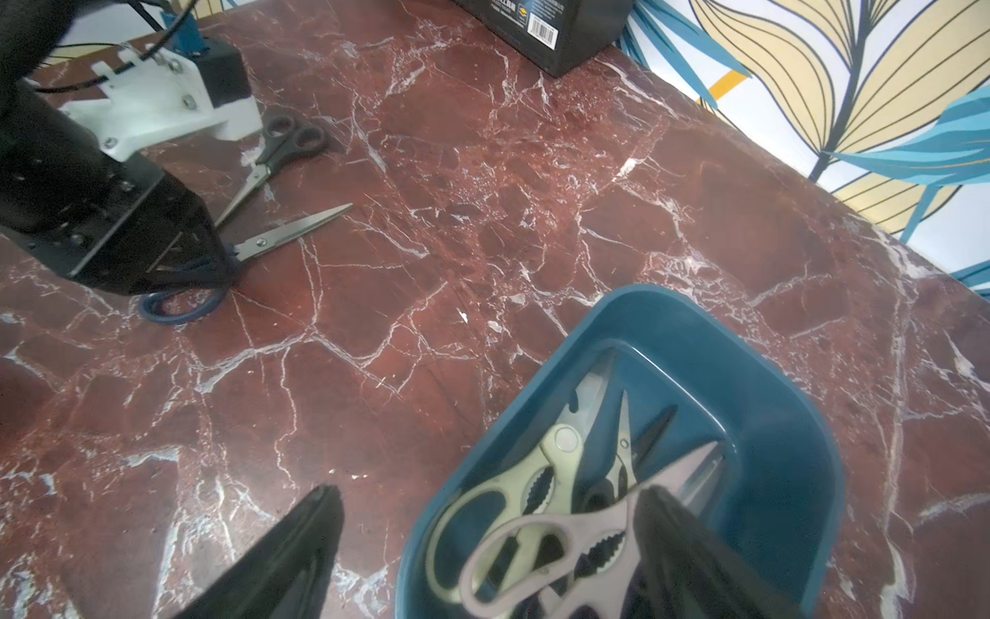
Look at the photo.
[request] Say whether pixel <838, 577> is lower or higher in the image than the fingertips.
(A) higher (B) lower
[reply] (B)
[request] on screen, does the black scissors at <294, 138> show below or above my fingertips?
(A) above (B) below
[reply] (A)
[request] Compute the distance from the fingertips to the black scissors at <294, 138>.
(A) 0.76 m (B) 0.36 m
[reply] (B)
